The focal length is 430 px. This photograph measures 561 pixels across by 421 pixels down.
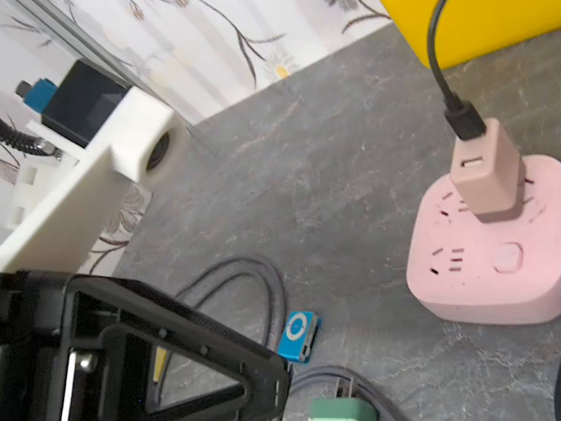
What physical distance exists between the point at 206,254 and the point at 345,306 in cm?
26.5

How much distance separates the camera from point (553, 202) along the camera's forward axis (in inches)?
9.65

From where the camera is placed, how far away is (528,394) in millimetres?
228

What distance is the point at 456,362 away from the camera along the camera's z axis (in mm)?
265

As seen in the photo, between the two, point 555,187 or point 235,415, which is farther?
point 555,187

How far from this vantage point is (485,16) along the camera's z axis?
36.6 centimetres

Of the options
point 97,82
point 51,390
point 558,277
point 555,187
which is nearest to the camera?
point 51,390

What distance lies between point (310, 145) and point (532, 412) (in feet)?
1.206

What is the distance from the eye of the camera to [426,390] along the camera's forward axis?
0.883 feet

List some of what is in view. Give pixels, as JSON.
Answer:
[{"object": "black cable", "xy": [560, 389]}]

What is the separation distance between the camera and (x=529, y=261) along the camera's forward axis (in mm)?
236

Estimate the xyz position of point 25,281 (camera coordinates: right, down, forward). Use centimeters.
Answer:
(-7.8, 2.1, 13.7)

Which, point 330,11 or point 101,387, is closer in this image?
point 101,387

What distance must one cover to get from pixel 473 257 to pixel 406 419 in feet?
0.341

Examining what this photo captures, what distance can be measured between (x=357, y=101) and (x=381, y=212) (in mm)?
174

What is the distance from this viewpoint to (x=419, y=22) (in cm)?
39.7

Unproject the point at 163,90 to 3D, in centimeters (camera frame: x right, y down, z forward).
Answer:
(-23.6, -22.7, 90.9)

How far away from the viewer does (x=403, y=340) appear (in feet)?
0.986
